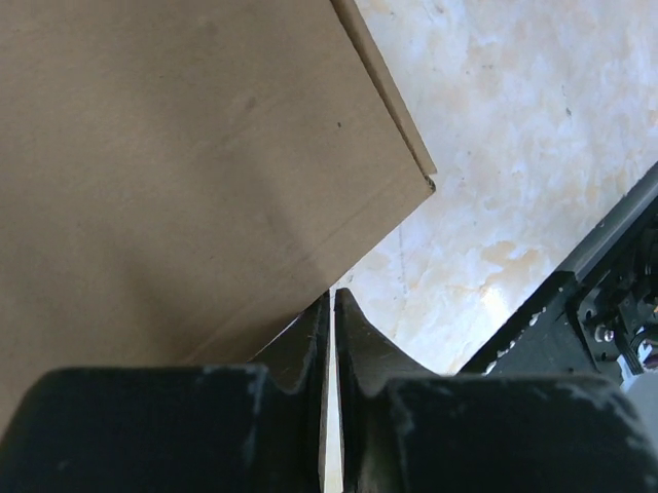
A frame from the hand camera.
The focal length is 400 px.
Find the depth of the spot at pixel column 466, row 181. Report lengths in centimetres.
22.7
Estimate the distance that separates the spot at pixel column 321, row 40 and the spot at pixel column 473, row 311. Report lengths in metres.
0.174
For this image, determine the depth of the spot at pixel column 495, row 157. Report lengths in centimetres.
23.5
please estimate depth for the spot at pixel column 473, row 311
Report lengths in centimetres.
23.9
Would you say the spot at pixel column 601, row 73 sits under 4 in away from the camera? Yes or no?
No.
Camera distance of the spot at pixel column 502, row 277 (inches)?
9.8
